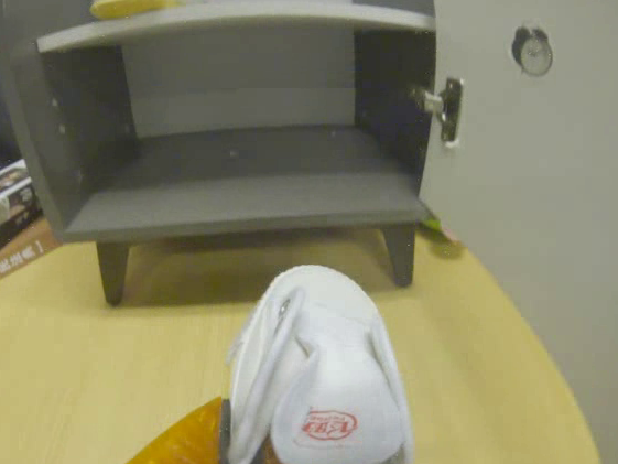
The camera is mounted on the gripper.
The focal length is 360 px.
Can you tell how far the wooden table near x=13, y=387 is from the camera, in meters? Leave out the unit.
0.237
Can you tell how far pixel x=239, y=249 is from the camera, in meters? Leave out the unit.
0.476
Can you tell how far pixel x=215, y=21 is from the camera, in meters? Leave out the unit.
0.243
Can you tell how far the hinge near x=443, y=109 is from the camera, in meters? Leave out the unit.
0.270
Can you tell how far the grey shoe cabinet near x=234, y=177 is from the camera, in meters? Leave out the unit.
0.372
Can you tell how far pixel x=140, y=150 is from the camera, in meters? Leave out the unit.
0.468
